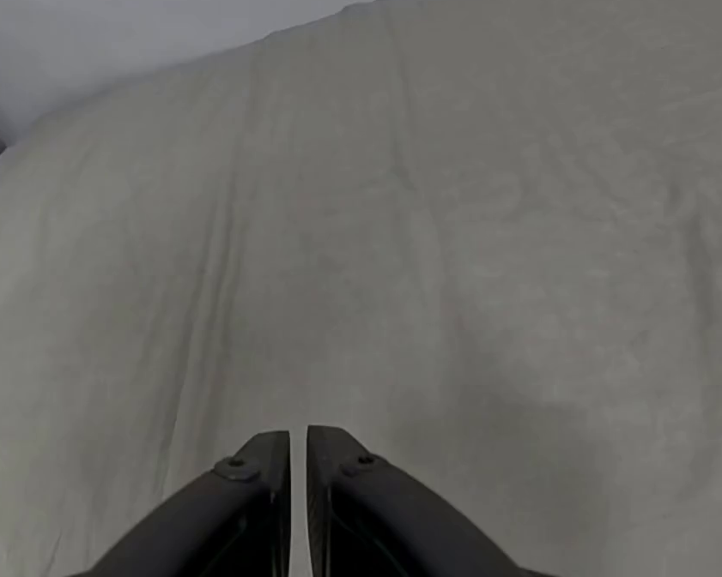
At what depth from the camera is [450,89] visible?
1.797 feet

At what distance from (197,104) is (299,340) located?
0.59 meters

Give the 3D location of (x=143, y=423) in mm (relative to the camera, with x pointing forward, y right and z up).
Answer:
(348, -165, -109)

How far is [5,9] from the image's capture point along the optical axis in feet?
3.07

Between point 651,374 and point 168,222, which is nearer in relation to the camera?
point 651,374

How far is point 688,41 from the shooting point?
474 mm

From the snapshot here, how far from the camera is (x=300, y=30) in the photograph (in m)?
0.90

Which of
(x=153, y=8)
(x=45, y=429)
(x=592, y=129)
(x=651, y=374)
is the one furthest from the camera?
(x=153, y=8)

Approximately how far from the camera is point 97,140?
802 millimetres

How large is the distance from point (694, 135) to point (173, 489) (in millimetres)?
526

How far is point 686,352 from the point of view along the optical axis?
27.0 centimetres

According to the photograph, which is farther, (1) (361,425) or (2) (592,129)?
(2) (592,129)

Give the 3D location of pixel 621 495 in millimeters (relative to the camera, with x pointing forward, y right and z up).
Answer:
(234, 144, -116)

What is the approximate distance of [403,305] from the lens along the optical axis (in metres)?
0.36

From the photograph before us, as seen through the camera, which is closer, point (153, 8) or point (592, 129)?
point (592, 129)

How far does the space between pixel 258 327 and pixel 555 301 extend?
0.23 meters

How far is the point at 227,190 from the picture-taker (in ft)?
1.74

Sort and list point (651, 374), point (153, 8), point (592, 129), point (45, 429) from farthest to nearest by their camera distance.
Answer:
point (153, 8) → point (592, 129) → point (45, 429) → point (651, 374)

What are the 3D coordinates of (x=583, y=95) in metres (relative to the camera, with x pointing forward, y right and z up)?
(0.467, 0.245, 0.198)

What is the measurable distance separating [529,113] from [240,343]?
1.198 feet

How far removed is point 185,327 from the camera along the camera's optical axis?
407mm

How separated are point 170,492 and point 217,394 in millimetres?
82

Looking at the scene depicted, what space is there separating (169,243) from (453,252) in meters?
0.30
